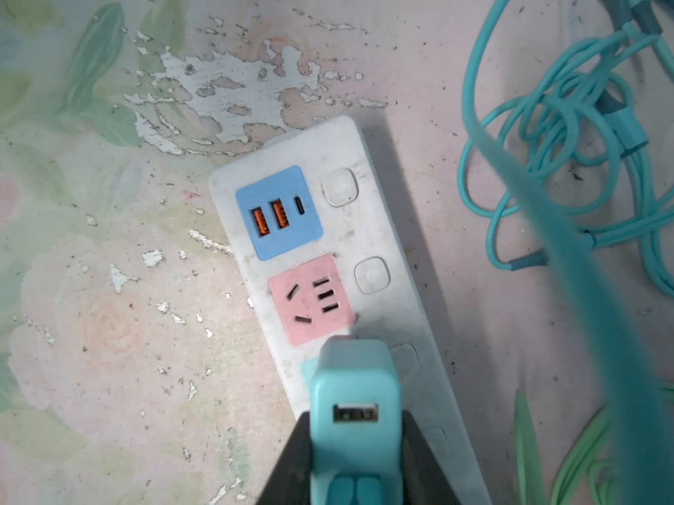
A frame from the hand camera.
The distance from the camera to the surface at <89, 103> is 18 centimeters.
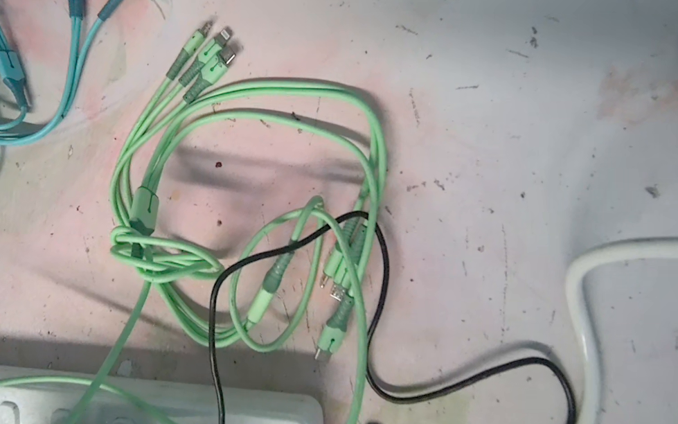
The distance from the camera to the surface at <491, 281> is 24 centimeters.
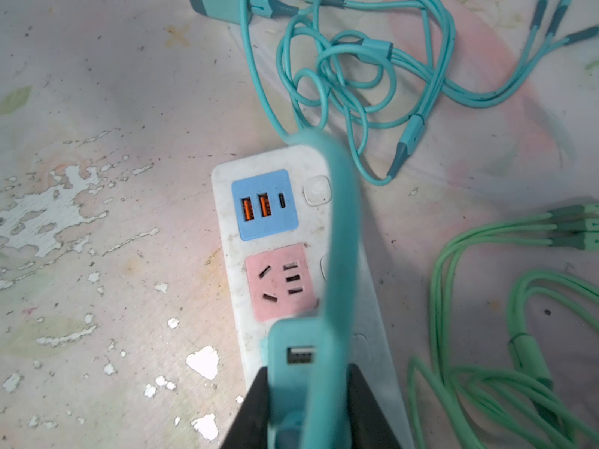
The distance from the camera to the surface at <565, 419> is 14 centimeters.
